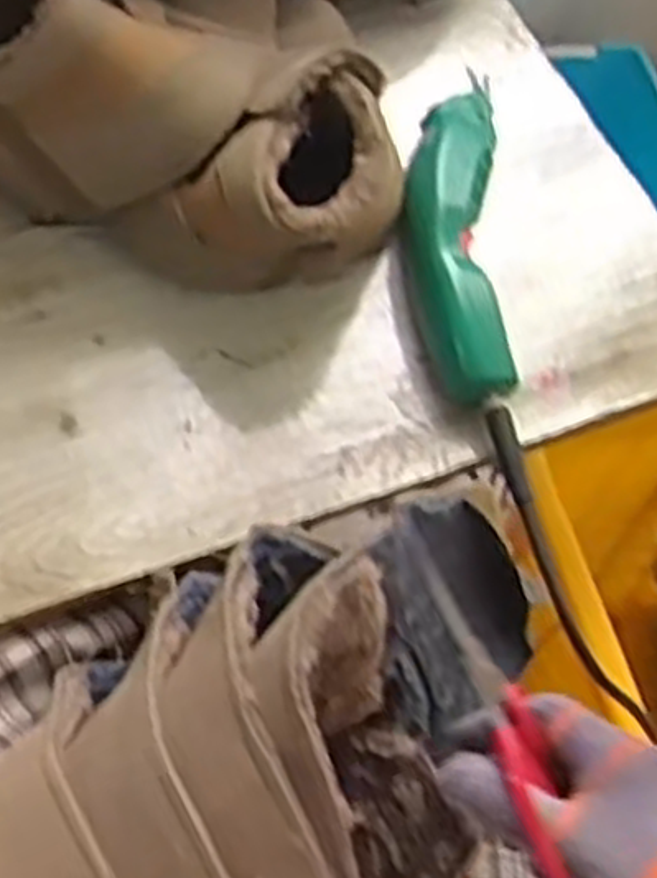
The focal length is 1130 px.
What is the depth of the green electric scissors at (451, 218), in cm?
64.8
